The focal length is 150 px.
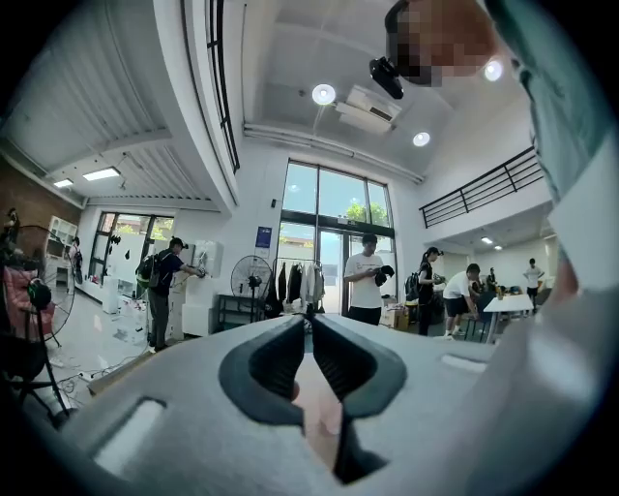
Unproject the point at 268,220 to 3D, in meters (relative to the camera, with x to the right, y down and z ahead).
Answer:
(-0.885, -0.523, 3.023)

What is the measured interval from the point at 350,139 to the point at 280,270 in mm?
4502

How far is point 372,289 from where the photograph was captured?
5.292ft

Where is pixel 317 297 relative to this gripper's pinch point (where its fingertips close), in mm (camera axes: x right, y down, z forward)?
(144, 961, 2567)

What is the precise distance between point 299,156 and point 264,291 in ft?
11.773

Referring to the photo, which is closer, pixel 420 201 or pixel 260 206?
pixel 260 206

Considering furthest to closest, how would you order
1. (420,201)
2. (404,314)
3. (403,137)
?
(420,201), (403,137), (404,314)

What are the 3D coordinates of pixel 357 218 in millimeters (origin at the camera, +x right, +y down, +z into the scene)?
(1356, -751, 3993)

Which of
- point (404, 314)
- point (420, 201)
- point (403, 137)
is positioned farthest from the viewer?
point (420, 201)

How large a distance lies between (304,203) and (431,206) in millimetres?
4309

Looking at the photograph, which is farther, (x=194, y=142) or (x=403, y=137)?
(x=403, y=137)

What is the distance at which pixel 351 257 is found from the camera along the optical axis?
5.935 feet

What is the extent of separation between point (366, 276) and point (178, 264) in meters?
2.839

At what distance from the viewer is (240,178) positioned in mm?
3043

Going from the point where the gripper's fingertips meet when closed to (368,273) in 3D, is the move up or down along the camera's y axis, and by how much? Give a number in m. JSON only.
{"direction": "down", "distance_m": 0.272}

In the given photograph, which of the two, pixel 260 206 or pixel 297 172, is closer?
pixel 260 206

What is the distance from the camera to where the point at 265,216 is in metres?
3.025

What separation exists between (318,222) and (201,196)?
2.723m

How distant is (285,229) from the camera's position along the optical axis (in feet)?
11.021

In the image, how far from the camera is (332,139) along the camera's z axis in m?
3.818

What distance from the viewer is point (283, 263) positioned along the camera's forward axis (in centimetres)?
285.2

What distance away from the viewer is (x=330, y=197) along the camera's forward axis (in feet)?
12.833

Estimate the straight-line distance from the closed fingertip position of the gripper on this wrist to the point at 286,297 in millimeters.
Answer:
2726

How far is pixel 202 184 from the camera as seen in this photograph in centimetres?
181.0

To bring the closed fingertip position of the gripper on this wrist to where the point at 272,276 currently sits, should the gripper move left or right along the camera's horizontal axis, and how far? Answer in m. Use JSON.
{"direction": "left", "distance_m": 0.734}

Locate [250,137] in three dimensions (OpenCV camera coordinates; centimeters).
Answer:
(-156.9, -288.1, 321.2)

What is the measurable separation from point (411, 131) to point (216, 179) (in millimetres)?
5586
